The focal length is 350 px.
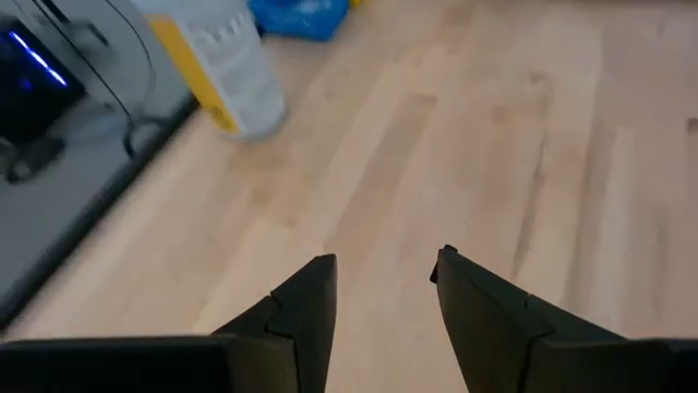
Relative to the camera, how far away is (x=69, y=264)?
0.415m

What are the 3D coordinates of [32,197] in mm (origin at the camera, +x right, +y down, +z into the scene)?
(-1564, -16, 1709)

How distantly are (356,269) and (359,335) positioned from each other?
0.213 ft

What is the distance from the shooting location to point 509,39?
533mm

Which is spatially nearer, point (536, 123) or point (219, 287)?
point (219, 287)

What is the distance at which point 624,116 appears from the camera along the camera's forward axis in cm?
42.6

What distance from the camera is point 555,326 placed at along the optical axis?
6.1cm

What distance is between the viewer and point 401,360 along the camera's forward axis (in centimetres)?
30.7

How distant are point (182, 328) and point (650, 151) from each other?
542mm

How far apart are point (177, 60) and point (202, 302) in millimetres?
272

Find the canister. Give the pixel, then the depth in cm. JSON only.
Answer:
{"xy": [235, 66], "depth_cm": 40.9}

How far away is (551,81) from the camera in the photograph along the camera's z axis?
18.71 inches

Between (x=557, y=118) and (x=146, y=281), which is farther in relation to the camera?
(x=557, y=118)

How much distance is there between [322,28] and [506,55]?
29.4 centimetres

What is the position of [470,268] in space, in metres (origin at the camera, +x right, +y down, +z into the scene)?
(0.031, 0.017, 0.091)

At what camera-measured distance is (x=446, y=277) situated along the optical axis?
0.320 ft

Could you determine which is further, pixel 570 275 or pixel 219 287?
pixel 219 287

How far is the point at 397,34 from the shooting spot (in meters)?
0.581
